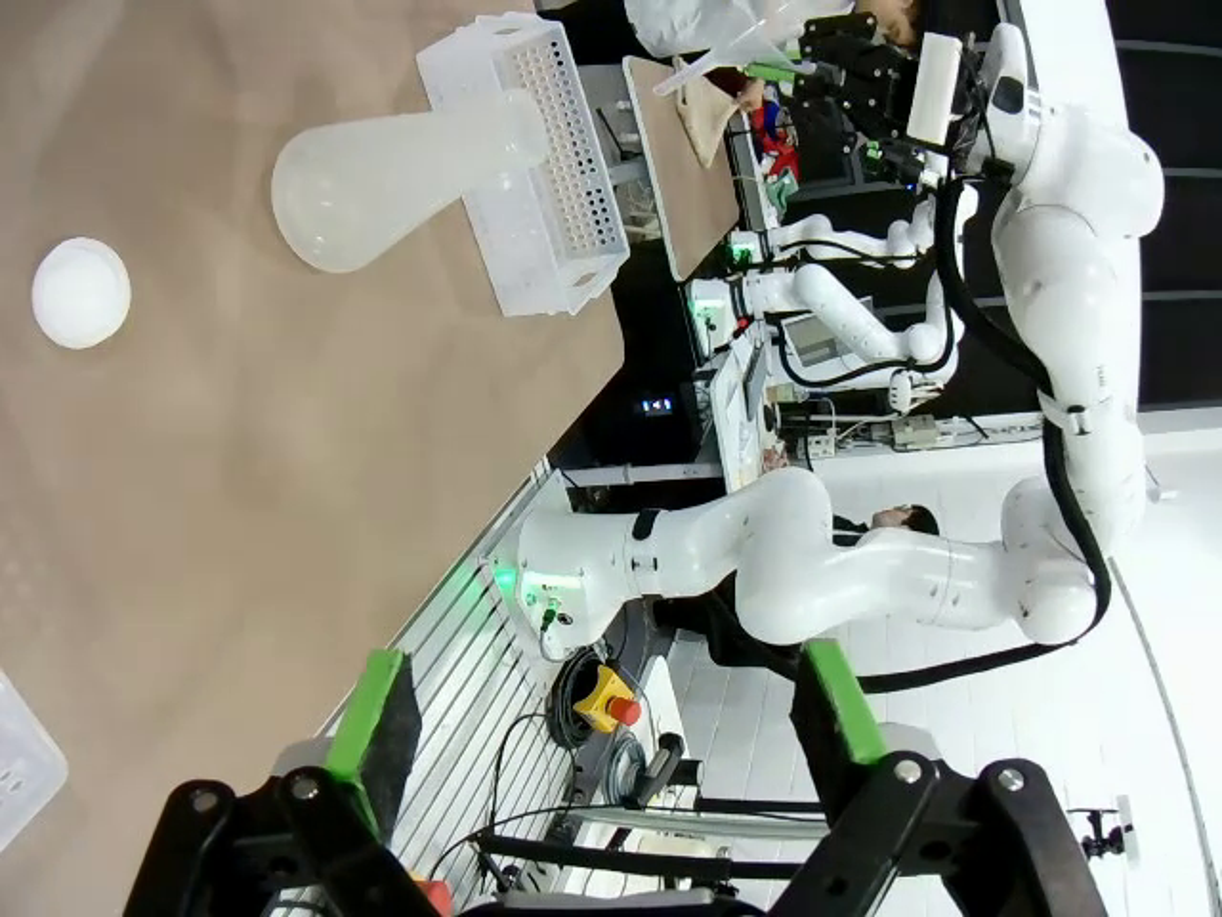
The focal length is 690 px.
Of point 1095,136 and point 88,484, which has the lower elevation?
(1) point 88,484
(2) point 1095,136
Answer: (1) point 88,484
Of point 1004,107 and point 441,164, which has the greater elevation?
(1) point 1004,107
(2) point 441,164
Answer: (1) point 1004,107
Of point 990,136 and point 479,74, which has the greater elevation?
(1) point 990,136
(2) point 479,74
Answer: (1) point 990,136
